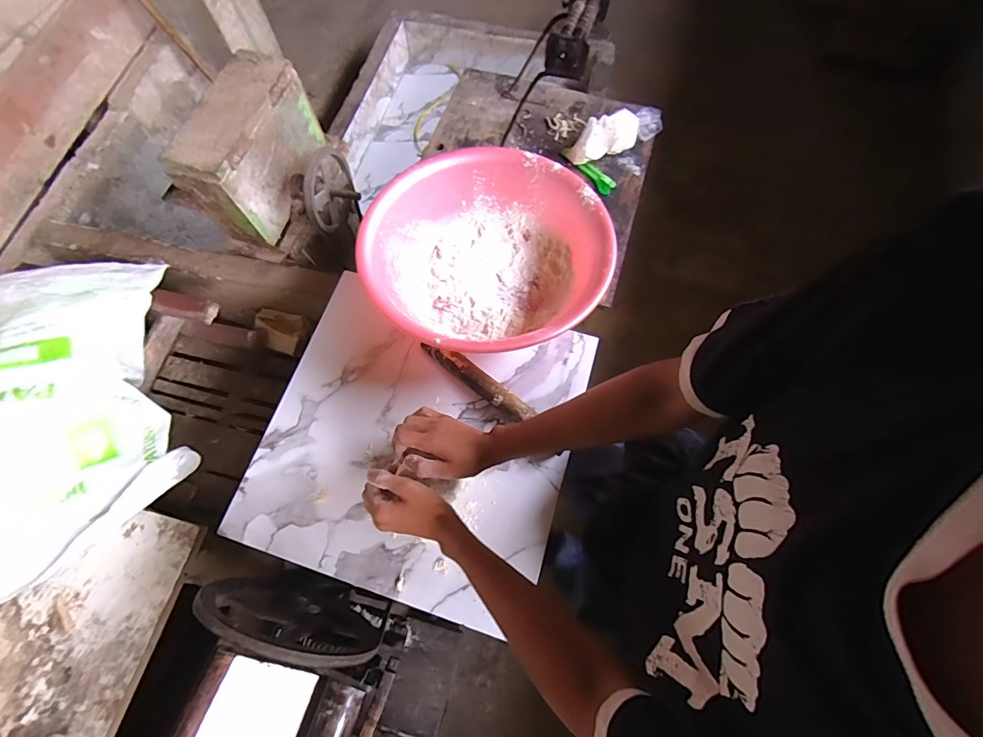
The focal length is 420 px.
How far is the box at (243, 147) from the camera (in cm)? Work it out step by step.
Edges: (292, 64), (194, 203)
Actual size: about 39.4 cm
Size in pixels = sqrt((292 - 194)^2 + (203 - 64)^2) = 170 px
Distance = focal length * actual size / size in pixels = 420 * 39.4 / 170 = 97.3 cm
